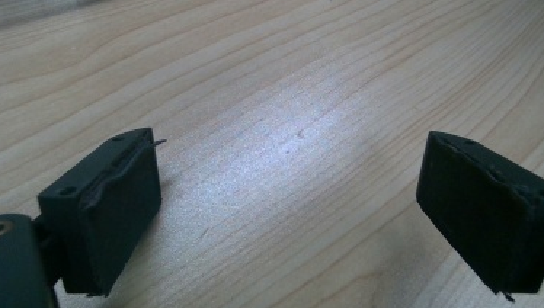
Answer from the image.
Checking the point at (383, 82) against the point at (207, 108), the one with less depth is the point at (207, 108).
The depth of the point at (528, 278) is 6.9 centimetres.
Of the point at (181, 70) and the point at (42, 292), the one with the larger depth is the point at (181, 70).
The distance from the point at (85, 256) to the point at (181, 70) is 8.1 centimetres.
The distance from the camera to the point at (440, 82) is 14.9 centimetres.
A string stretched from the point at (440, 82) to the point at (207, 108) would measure 10.9 centimetres.
